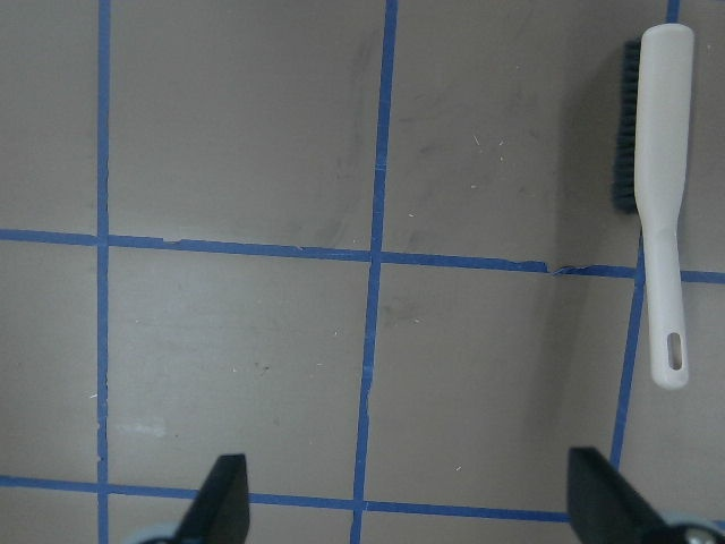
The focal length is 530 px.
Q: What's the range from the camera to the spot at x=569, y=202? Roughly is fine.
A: Approx. 0.46 m.
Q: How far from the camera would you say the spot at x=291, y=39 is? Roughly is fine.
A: Approx. 0.44 m.
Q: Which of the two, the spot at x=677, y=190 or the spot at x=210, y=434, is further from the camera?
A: The spot at x=210, y=434.
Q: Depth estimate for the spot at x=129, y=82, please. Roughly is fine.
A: Approx. 0.45 m.
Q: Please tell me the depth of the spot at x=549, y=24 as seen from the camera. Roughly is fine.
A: Approx. 0.44 m.
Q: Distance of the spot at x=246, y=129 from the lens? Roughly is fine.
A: Approx. 0.45 m.
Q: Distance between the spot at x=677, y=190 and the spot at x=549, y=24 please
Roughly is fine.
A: Approx. 0.17 m.
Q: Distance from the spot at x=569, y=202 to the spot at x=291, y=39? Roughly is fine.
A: Approx. 0.28 m.
